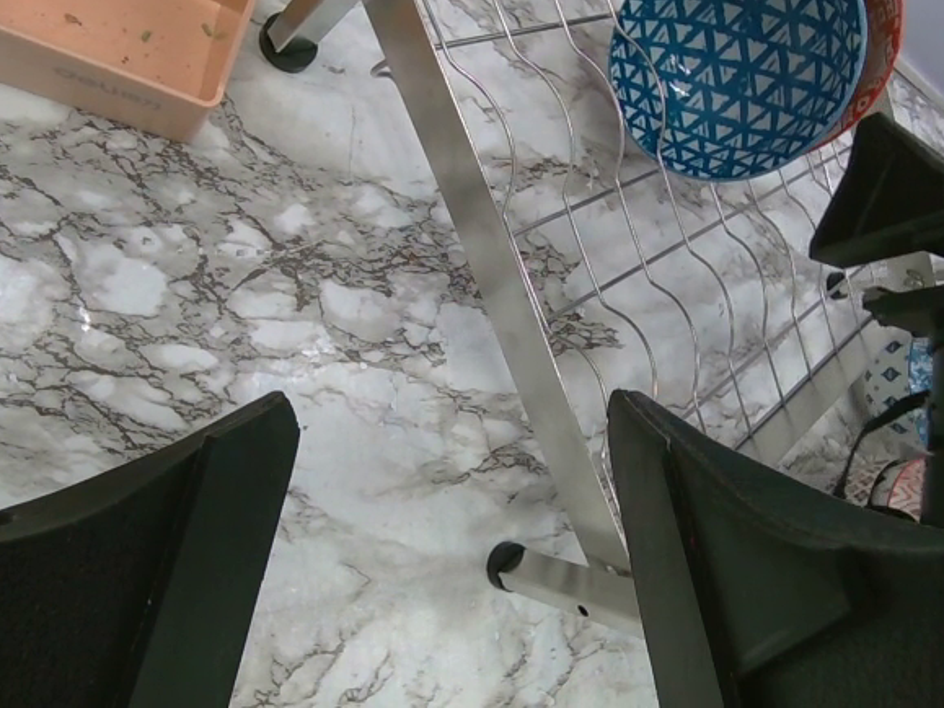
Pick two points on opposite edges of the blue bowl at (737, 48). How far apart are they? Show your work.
Real span ≈ 11.6 cm
Edges: (612, 53), (864, 53)
Span in the image = 864 - 612 = 252 px
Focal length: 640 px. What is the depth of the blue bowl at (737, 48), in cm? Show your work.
Depth = focal length * real span / span in the image = 640 * 11.6 / 252 = 29.5 cm
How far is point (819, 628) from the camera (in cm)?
6.0
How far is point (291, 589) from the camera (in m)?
0.259
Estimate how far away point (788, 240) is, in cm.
49.3
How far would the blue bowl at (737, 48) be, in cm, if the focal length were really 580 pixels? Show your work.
Depth = focal length * real span / span in the image = 580 * 11.6 / 252 = 26.7 cm
